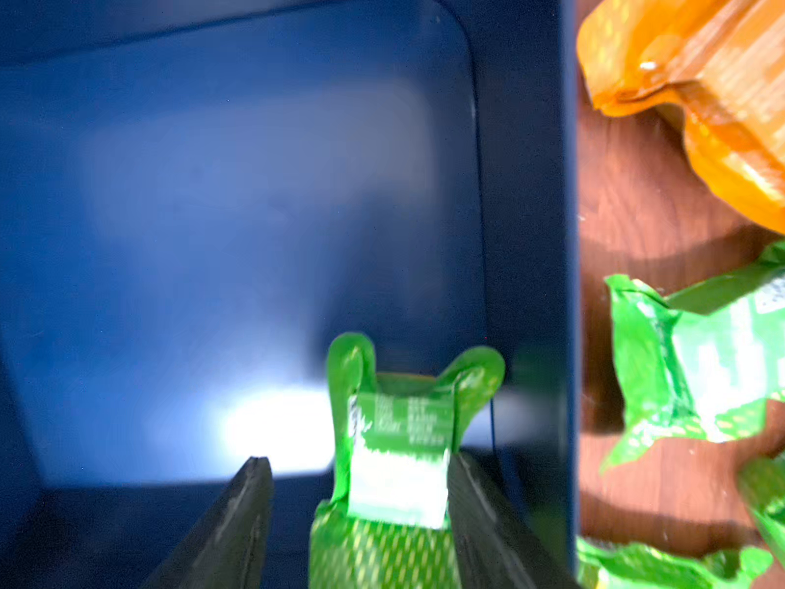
Answer false or true: in the wrist camera view, the gripper is to the left of the orange packet at (748, 62).
true
After turning the picture upside down, would the green cookie packet at (722, 346) end up nearer the bottom edge than the orange packet at (748, 62)?
no
To move the green cookie packet at (722, 346) toward the middle of the image, do I slide it right or left?
left
If this image were rotated 180 degrees, which side of the green cookie packet at (722, 346) would the gripper be on, left or right?
right
